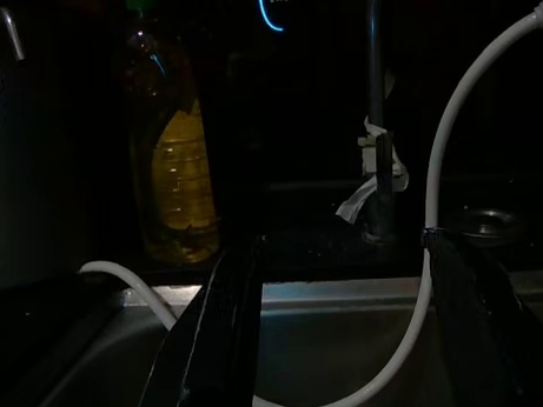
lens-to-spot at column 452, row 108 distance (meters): 0.356
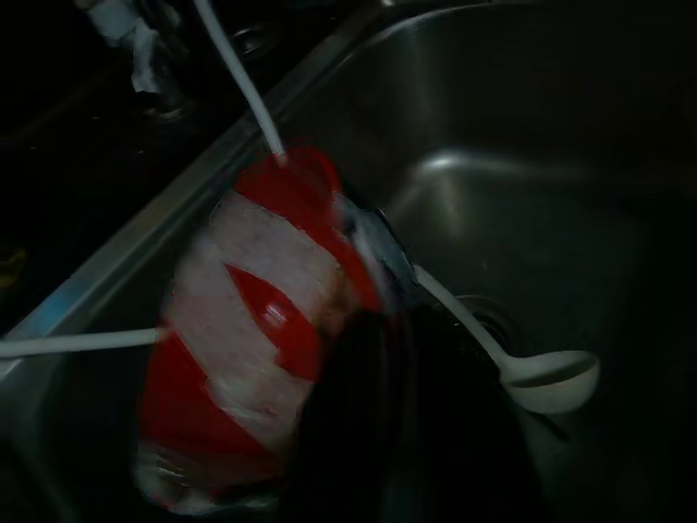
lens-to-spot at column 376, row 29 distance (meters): 0.436
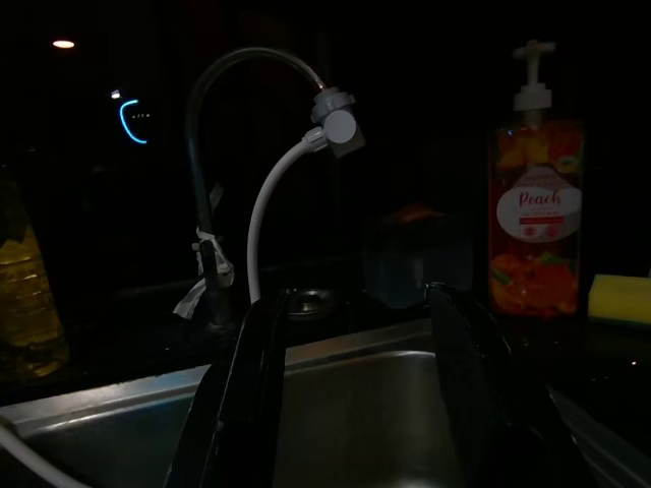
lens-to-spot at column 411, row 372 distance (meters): 0.459
